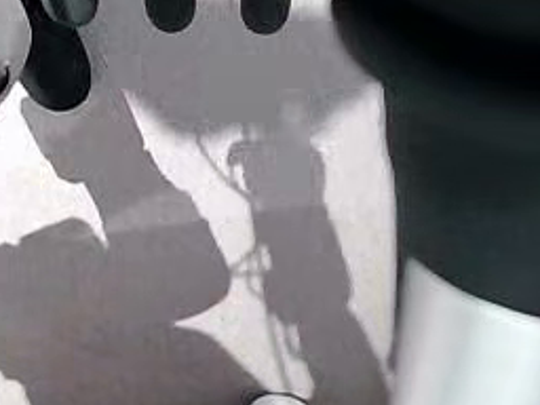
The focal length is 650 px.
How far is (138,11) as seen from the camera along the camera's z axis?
2.042 feet

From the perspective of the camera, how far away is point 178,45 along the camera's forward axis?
25.14 inches

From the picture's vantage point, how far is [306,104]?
0.687m

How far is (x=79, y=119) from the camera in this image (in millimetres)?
632

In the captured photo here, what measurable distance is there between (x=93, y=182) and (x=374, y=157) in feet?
1.000

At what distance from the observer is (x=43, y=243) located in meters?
0.654

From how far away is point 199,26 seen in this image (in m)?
0.639

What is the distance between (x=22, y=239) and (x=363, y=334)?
1.307 ft

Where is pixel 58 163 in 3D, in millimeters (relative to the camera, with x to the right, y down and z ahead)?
(-219, -40, 638)

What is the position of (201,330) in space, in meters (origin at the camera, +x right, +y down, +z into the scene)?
(-0.080, 0.143, 0.715)

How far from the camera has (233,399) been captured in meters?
0.741

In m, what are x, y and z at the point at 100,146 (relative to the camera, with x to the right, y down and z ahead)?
(-0.176, -0.058, 0.643)

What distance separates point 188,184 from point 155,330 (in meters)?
0.169

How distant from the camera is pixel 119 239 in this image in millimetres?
672

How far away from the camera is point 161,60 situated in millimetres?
637

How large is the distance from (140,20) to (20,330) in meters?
0.350
